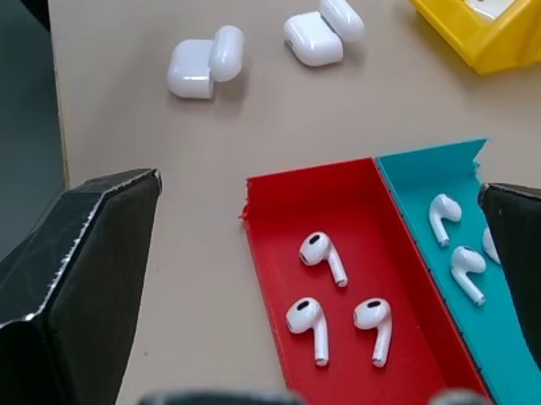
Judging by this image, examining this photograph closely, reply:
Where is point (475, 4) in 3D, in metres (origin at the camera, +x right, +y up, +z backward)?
(0.164, 0.158, -0.403)

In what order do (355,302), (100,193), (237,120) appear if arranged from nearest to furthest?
(100,193) → (355,302) → (237,120)

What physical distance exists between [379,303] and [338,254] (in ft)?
0.12

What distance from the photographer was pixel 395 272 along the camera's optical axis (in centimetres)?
27.5

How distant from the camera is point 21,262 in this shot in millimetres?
64

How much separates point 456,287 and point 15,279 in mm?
247

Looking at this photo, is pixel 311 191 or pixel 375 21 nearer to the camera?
pixel 311 191

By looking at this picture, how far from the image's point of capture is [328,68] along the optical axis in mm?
378

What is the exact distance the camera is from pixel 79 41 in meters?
0.39

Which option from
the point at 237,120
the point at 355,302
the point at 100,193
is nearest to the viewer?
the point at 100,193

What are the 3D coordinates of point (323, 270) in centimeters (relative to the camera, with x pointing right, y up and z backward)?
(2.8, -3.5, -27.6)

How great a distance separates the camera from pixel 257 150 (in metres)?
0.33

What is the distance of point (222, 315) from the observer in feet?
0.84

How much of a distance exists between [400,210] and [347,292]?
50mm

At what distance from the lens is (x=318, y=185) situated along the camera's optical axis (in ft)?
0.94

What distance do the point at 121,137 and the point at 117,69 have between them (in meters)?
0.07

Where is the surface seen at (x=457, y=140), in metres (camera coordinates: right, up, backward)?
(0.122, 0.041, -0.336)

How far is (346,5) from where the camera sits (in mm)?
376

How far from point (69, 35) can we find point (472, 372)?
0.35 m

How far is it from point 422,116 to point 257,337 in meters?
0.19

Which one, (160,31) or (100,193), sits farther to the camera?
(160,31)

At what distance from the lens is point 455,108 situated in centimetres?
35.4
